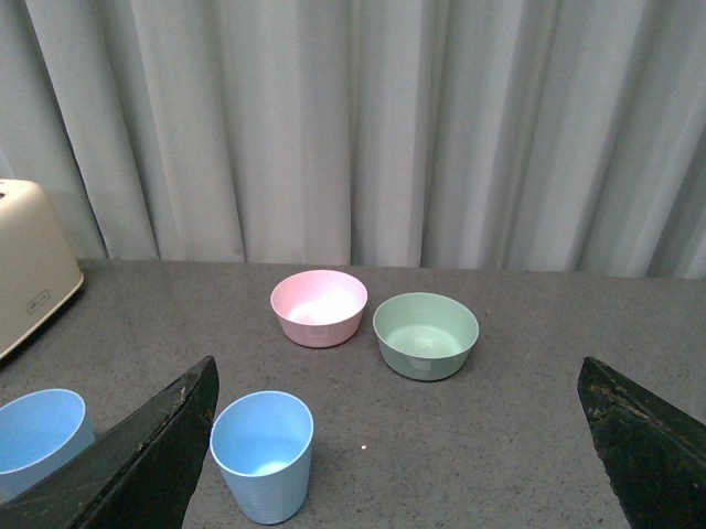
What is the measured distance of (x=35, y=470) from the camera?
1.014ft

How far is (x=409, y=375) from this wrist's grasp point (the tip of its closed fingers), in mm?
390

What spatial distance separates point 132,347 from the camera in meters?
0.533

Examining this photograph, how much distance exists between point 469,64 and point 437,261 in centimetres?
30.2

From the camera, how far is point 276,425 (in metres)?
0.374

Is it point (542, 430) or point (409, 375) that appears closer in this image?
point (542, 430)

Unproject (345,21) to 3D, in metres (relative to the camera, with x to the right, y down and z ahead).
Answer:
(-0.010, -0.306, 0.537)

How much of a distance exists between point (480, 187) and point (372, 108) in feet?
0.646

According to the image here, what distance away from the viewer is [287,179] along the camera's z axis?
0.634m

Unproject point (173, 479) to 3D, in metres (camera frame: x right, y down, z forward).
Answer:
(-0.033, 0.038, 0.080)

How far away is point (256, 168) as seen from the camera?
0.635 m

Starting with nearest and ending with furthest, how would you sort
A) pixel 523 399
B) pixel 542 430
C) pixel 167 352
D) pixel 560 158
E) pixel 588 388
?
pixel 588 388 → pixel 542 430 → pixel 523 399 → pixel 167 352 → pixel 560 158

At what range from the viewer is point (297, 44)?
20.93 inches

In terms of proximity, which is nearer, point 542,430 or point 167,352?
point 542,430

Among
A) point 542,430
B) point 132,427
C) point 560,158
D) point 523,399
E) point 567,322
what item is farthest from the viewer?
point 560,158

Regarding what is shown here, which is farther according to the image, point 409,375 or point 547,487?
point 409,375

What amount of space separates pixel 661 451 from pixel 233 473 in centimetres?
28.3

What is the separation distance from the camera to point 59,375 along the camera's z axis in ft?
1.619

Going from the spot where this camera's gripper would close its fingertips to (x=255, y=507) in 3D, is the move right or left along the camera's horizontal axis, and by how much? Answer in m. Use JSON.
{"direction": "left", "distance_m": 0.081}

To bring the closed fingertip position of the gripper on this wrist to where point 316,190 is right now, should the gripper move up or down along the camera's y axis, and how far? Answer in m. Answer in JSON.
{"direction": "up", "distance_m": 0.138}

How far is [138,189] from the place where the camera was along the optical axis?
654 millimetres

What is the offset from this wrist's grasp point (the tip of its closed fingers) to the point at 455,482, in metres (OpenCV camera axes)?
(0.080, 0.161, 0.277)

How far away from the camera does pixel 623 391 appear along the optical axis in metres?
0.084

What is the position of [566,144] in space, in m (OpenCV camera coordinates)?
(0.302, -0.177, 0.619)

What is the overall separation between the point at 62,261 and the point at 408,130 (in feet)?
1.633

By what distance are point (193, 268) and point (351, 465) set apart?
43.2cm

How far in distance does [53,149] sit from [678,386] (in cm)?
84.6
